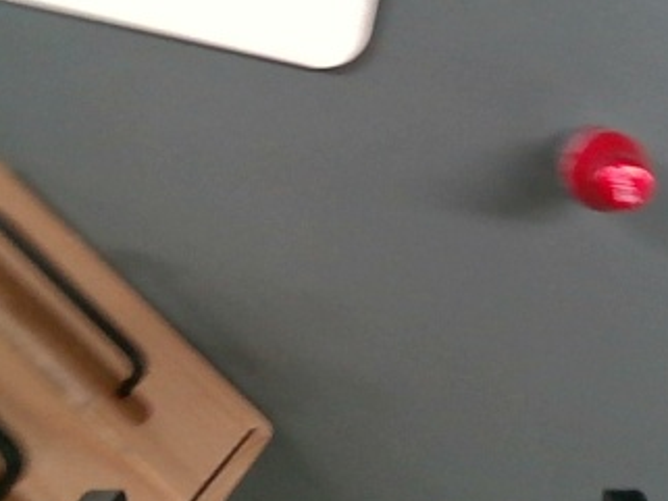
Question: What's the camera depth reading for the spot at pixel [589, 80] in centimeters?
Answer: 59 cm

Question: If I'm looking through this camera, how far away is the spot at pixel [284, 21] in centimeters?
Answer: 63 cm

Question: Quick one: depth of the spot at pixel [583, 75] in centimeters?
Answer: 59 cm

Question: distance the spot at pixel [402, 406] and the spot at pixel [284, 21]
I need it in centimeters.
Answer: 33 cm

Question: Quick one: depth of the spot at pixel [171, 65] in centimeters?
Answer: 66 cm

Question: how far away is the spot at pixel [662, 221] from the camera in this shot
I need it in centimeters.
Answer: 60 cm

